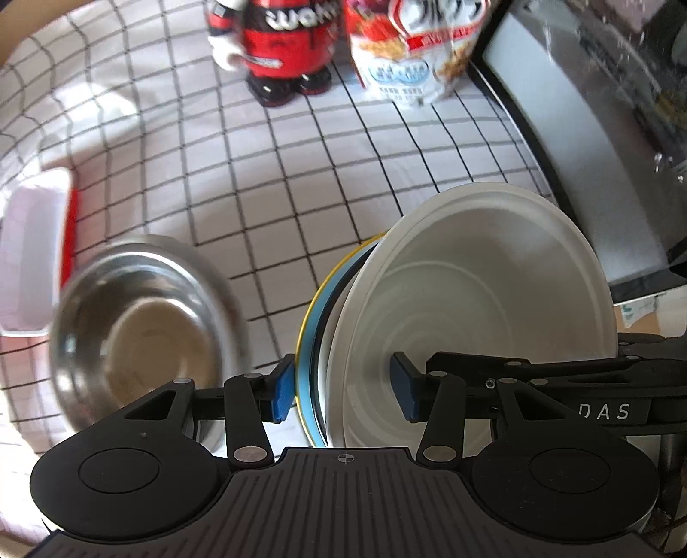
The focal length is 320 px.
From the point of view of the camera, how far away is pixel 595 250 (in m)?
0.267

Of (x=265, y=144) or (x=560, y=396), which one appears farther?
(x=265, y=144)

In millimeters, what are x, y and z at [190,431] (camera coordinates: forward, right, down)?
(72, -41, 40)

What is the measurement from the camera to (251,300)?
0.263 metres

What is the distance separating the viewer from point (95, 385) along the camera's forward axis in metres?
0.207

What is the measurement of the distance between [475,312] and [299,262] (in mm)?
159

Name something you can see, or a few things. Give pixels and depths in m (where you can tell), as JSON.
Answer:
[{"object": "snack bag", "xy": [412, 52], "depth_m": 0.242}, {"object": "checked tablecloth", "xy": [278, 181], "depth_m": 0.289}, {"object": "white bowl", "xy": [481, 292], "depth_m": 0.164}, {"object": "steel bowl", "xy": [137, 331], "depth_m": 0.233}, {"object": "dark appliance", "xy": [602, 129]}]

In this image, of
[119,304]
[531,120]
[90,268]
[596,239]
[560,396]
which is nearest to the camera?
[560,396]

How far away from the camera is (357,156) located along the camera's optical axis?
30.5 centimetres

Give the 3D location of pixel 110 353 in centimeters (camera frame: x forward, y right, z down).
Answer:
(22.1, -20.4, 6.3)

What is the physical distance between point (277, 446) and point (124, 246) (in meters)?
0.199

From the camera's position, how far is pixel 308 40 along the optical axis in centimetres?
21.9

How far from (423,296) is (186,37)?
1.170 feet

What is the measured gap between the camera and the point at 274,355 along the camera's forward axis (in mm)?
256

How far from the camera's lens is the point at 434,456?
2.31 inches

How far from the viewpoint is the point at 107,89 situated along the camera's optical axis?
0.727ft

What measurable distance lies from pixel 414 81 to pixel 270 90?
15.1 centimetres

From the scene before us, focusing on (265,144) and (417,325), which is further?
(265,144)
